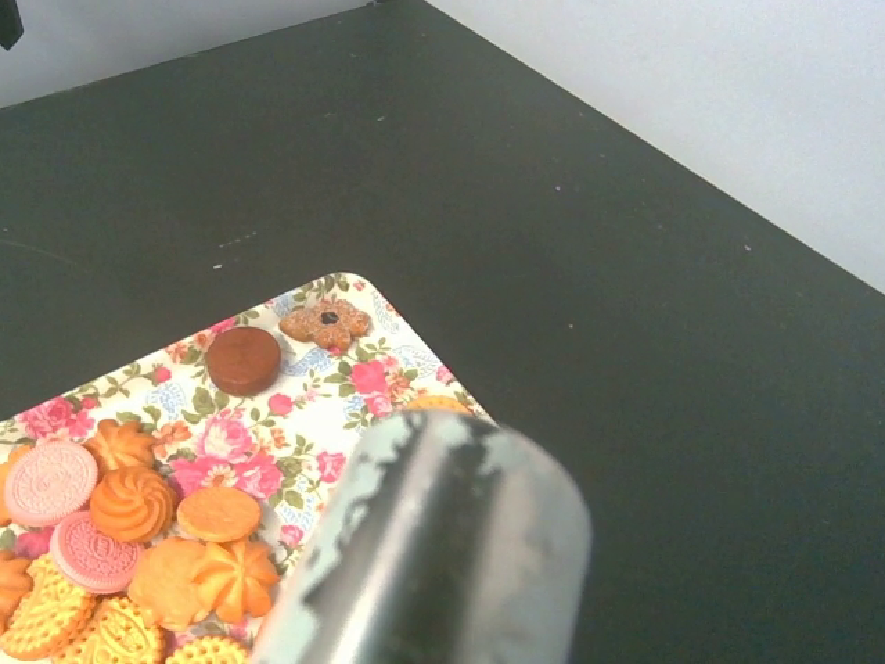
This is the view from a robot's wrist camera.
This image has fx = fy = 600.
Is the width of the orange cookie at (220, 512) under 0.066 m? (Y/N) Y
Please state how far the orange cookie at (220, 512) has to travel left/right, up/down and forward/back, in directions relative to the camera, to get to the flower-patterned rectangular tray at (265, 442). right 0.02 m, up 0.03 m and forward 0.04 m
